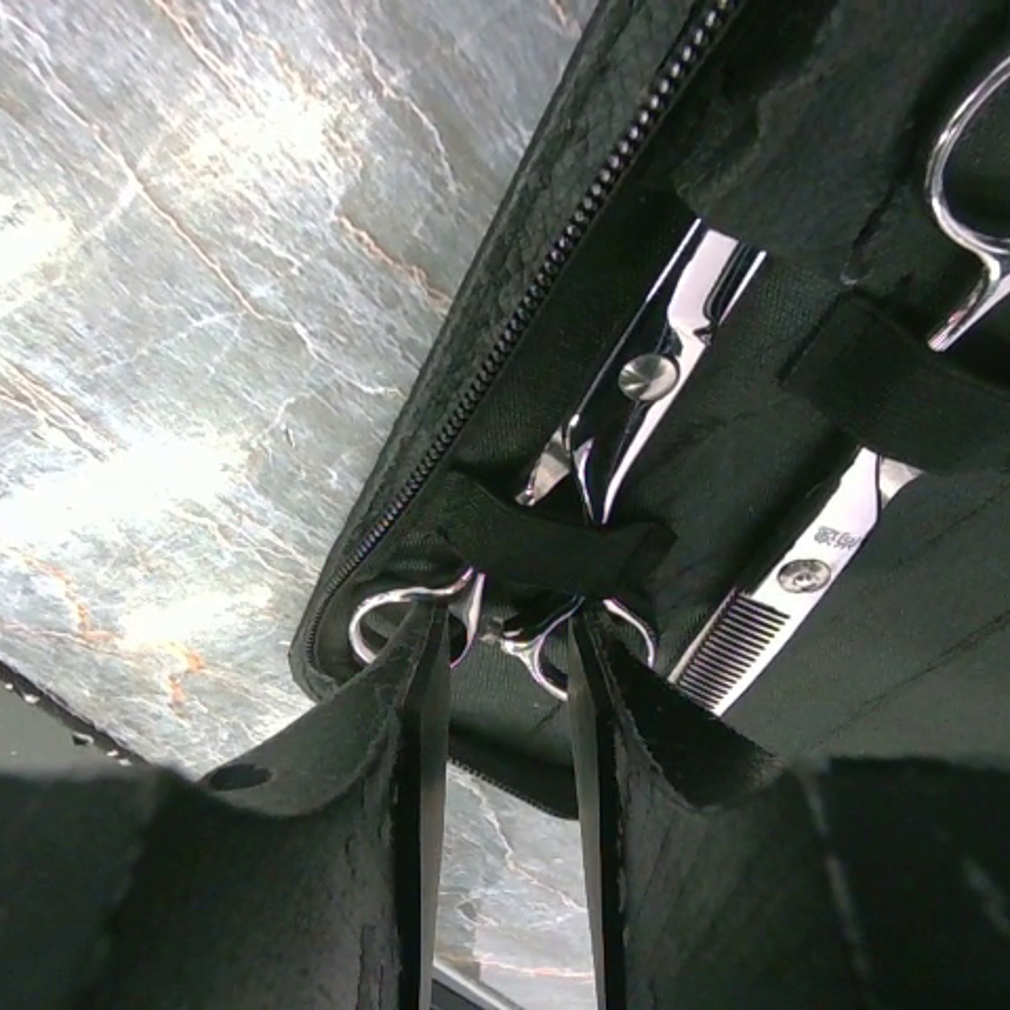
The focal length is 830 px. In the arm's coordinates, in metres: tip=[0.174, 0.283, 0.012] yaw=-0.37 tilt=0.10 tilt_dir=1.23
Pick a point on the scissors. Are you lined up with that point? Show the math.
Scissors: at (760, 619)
Going straight down, the gripper lands at: (513, 621)
Gap right in the picture ≈ 0.043 m
Gap up in the picture ≈ 0.005 m
Picture right, in the arm's axes = (cos(yaw), sin(yaw)) = (cos(-0.37), sin(-0.37)) = (0.932, -0.362)
Picture up, in the arm's axes = (-sin(yaw), cos(yaw)) = (0.362, 0.932)
Move = gap right · picture right + gap up · picture up = 0.043 · (0.932, -0.362) + 0.005 · (0.362, 0.932) = (0.042, -0.011) m
Target = tip + move = (0.174, 0.283) + (0.042, -0.011) = (0.216, 0.272) m
Distance to move = √(0.042² + (-0.011)²) = 0.043 m
Lined up (within 0.02 m)? 0.043 ≥ 0.02, so no
